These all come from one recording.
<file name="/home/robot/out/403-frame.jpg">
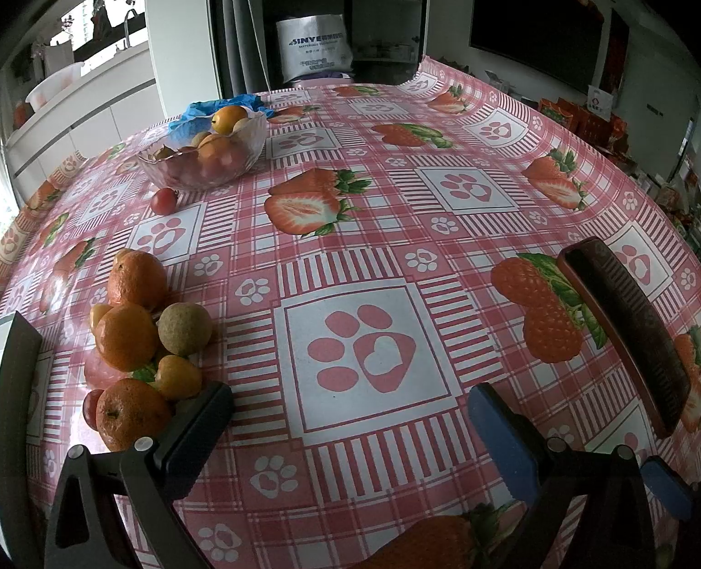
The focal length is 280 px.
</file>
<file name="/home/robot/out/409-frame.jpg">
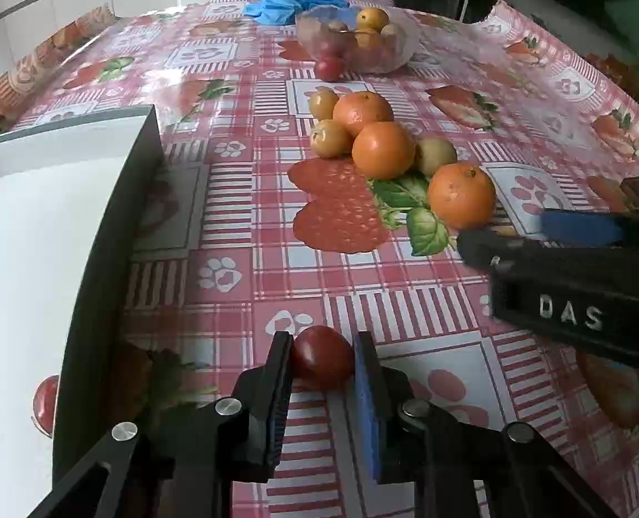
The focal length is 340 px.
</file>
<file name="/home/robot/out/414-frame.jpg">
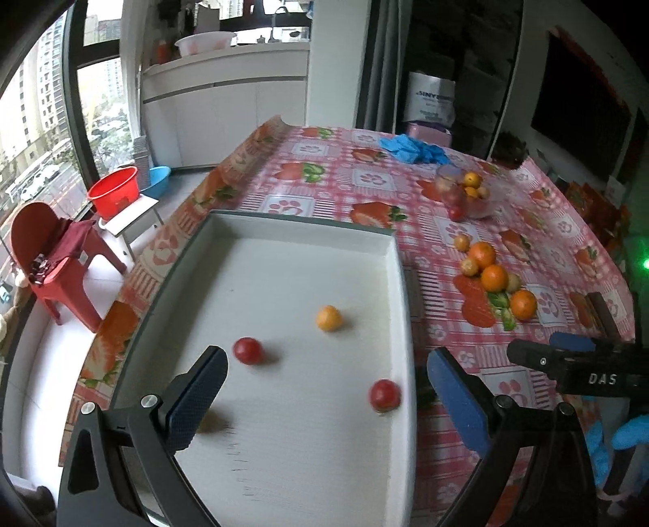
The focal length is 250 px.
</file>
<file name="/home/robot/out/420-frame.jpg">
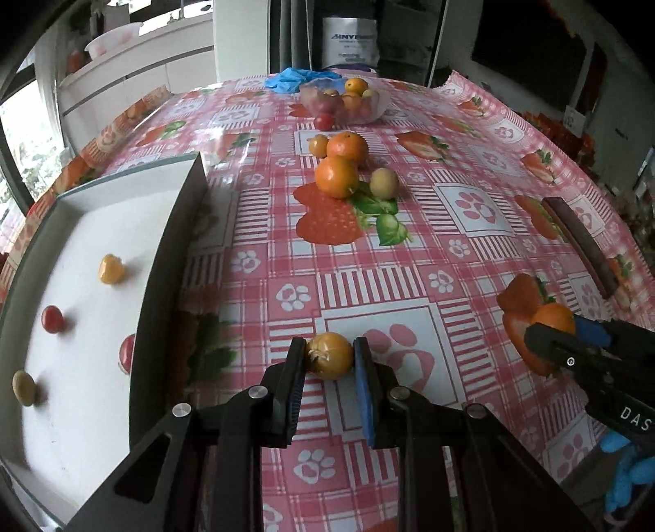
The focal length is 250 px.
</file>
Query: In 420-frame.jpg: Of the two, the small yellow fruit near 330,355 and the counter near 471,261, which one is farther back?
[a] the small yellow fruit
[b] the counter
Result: [b] the counter
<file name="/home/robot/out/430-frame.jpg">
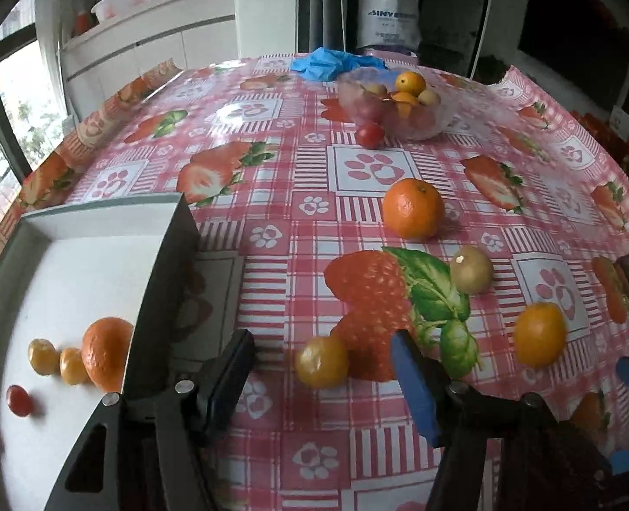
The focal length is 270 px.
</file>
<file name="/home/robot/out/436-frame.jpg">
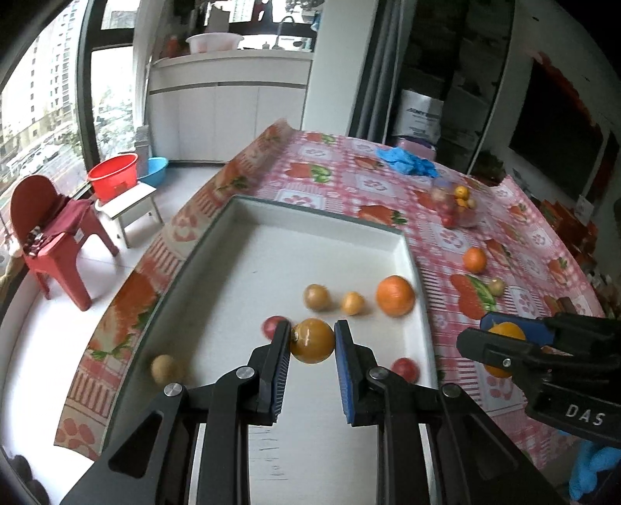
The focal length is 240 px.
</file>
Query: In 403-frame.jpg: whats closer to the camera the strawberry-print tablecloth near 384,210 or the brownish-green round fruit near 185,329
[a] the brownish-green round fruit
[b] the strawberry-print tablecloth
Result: [a] the brownish-green round fruit
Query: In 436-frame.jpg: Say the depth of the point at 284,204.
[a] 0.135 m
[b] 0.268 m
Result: [b] 0.268 m
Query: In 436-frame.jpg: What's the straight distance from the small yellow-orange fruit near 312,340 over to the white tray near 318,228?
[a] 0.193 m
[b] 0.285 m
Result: [a] 0.193 m
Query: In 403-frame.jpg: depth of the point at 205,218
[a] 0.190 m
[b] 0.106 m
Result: [a] 0.190 m
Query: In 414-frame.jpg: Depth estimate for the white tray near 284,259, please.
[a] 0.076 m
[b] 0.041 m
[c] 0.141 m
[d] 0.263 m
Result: [d] 0.263 m
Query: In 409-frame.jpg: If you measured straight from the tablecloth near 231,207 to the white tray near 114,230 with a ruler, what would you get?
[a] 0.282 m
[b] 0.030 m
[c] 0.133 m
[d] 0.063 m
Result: [d] 0.063 m
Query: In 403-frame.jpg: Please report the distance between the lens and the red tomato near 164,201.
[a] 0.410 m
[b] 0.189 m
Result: [b] 0.189 m
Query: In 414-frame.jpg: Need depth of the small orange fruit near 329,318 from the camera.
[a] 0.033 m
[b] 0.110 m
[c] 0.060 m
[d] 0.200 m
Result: [d] 0.200 m
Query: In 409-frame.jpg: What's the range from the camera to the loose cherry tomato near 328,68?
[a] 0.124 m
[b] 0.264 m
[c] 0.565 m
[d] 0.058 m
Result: [b] 0.264 m
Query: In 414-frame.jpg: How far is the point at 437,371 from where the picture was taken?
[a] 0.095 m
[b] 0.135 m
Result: [a] 0.095 m
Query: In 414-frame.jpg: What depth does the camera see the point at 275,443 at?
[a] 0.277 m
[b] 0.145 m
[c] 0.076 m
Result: [b] 0.145 m
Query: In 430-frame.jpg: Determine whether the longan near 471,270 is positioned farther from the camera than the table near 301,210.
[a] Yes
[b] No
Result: [b] No
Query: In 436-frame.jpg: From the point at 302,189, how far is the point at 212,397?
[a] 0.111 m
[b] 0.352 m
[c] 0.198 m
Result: [b] 0.352 m
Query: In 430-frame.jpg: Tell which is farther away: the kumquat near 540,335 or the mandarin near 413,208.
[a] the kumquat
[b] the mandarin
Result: [b] the mandarin
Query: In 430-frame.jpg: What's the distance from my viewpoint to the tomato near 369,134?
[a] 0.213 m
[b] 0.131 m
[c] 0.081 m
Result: [a] 0.213 m
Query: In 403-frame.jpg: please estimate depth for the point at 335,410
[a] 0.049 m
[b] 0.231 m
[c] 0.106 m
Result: [c] 0.106 m
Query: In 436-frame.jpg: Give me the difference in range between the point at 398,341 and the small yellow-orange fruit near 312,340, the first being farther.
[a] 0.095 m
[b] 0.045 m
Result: [a] 0.095 m
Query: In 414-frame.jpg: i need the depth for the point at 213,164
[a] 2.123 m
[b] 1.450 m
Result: [b] 1.450 m
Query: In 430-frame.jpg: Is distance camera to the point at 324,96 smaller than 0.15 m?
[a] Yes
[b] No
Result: [b] No
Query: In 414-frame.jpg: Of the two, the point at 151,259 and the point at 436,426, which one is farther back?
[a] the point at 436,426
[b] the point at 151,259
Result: [b] the point at 151,259
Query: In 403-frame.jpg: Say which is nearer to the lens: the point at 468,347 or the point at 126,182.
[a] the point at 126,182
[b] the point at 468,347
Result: [b] the point at 468,347
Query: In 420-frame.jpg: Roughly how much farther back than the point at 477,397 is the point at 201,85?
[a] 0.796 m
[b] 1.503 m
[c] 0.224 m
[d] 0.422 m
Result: [a] 0.796 m
